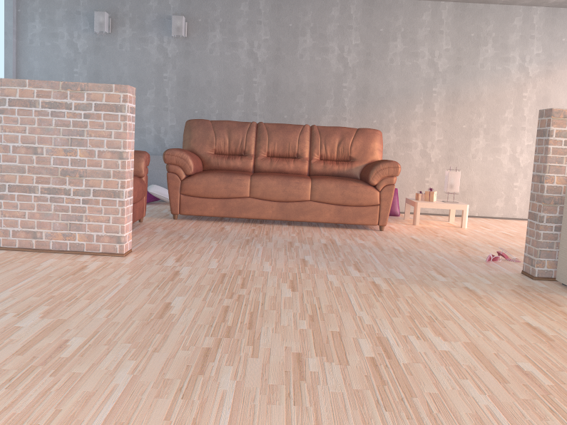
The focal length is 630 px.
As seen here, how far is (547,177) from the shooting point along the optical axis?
3889mm

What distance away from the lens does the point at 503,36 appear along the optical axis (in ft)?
24.2

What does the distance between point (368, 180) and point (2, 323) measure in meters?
3.92

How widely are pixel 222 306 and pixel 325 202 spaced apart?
3.04m

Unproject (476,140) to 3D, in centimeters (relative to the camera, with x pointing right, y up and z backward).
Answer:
(228, 84, -750)

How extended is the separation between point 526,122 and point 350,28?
2.34 meters

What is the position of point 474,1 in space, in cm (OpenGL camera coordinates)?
(216, 239, -722)

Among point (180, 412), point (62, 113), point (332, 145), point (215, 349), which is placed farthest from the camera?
point (332, 145)

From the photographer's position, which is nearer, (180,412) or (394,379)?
(180,412)

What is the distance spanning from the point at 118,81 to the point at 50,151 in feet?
12.4

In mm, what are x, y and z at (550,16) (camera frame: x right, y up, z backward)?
(3063, 2256, -7339)

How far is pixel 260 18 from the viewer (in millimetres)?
7339

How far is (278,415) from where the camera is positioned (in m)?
1.77

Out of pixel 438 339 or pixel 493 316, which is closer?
pixel 438 339

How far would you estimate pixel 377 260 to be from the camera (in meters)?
4.32

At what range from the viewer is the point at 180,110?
7.45 meters

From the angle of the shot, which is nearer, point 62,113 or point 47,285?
point 47,285

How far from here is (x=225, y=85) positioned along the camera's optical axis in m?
7.42

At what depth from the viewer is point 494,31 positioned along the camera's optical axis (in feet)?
24.1

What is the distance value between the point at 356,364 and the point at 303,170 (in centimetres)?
426

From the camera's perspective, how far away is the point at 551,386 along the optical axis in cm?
213

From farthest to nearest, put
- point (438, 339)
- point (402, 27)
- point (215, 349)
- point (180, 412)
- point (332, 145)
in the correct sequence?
point (402, 27) > point (332, 145) > point (438, 339) > point (215, 349) > point (180, 412)

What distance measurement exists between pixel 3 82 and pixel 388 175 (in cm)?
334
